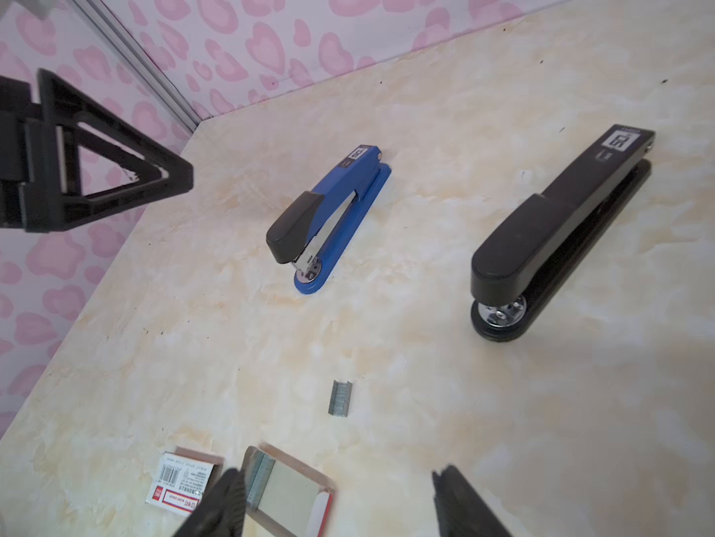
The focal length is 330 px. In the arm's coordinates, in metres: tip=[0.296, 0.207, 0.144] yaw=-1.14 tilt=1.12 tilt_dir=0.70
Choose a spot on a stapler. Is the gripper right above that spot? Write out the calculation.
Stapler: pixel (538, 245)
Going straight down, the gripper lands at: (447, 507)
Offset right in the picture ≈ 0.084 m
Offset up in the picture ≈ 0.108 m
Picture right, in the arm's axes = (cos(yaw), sin(yaw)) = (cos(-1.14), sin(-1.14)) = (0.418, -0.909)
Picture up, in the arm's axes = (-sin(yaw), cos(yaw)) = (0.909, 0.418)
Move = offset right × picture right + offset up × picture up = 0.084 × (0.418, -0.909) + 0.108 × (0.909, 0.418) = (0.133, -0.031) m
New position = tip + move = (0.296, 0.207) + (0.133, -0.031) = (0.429, 0.176) m
Distance to move = √(0.133² + (-0.031)²) = 0.137 m
Lined up (within 0.02 m)? 0.137 ≥ 0.02, so no
